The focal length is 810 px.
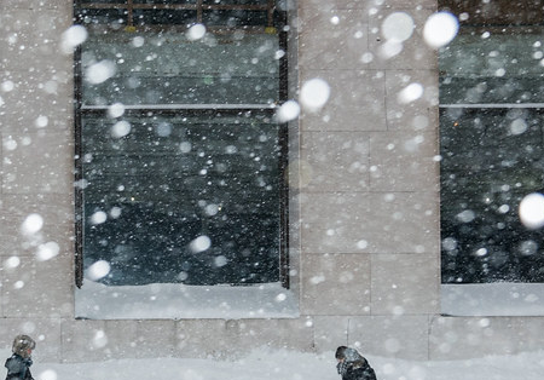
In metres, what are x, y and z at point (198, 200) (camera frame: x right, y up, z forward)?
(-1.12, -0.16, 12.17)

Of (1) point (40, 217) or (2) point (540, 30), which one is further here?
(2) point (540, 30)

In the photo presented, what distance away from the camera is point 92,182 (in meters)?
11.8

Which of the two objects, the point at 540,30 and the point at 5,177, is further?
the point at 540,30

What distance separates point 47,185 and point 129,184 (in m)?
1.46

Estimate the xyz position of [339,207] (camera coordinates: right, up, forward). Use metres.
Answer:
(0.92, -0.25, 11.52)

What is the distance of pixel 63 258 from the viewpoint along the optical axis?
10869 mm

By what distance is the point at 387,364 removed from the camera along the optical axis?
11.3 metres

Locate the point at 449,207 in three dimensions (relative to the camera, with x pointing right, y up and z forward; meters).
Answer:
(2.61, -0.26, 12.49)

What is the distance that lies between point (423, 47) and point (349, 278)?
11.2 feet

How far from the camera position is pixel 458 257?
1264 centimetres

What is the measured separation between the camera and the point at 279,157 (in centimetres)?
1219

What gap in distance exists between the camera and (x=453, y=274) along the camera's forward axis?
1262 centimetres

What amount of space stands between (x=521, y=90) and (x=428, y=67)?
1946mm

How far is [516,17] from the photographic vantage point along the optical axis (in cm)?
1288

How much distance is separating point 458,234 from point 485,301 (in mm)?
1072

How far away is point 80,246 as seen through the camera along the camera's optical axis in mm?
11669

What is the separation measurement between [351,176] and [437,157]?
4.13 feet

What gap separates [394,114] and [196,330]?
411 cm

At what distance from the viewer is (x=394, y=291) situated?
1158cm
